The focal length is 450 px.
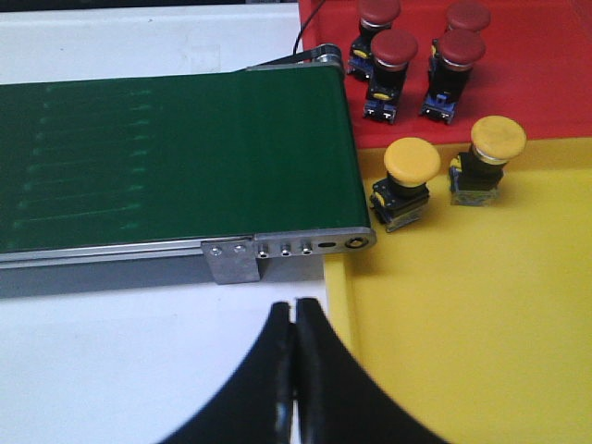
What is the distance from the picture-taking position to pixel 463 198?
0.370 metres

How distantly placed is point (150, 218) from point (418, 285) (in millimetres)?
200

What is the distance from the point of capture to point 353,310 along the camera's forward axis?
32.8 cm

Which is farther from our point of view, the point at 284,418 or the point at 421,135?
the point at 421,135

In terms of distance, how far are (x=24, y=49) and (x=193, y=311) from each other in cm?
35.4

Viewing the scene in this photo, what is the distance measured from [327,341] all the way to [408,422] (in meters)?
0.027

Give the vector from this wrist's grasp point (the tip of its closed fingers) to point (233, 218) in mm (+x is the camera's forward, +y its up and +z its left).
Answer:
(180, 27, 42)

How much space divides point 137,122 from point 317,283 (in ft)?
0.594

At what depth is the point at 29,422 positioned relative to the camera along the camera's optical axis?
0.301 metres

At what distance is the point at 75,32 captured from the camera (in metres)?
0.498

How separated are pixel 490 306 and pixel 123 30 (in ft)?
1.490

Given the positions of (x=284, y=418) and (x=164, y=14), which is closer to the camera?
(x=284, y=418)

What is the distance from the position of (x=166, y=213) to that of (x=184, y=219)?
0.51 inches

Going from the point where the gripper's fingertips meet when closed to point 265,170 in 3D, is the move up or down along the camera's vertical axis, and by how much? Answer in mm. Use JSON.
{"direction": "up", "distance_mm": 60}

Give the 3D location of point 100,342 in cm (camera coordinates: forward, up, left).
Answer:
(32.8, -9.4, 13.8)

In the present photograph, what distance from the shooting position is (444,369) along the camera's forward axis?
31.3 cm

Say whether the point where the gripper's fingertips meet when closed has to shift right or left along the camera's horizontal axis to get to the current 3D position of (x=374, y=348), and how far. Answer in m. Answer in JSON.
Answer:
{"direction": "right", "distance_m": 0.054}

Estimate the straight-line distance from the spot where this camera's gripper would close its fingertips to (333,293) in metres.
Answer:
0.200

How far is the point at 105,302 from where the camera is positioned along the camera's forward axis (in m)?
0.344

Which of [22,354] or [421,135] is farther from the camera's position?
[421,135]

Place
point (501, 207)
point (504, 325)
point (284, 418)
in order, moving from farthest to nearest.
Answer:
point (501, 207), point (504, 325), point (284, 418)

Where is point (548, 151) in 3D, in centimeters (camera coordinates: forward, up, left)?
(38.4, 5.0, -21.3)

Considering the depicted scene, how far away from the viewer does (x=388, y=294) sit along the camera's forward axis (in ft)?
1.121

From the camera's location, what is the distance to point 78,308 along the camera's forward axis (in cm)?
34.1

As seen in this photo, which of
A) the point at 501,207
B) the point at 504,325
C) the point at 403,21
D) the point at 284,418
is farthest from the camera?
the point at 403,21

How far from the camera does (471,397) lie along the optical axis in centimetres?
30.4

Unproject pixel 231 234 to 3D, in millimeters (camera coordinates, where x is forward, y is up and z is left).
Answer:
(291, -15, 39)
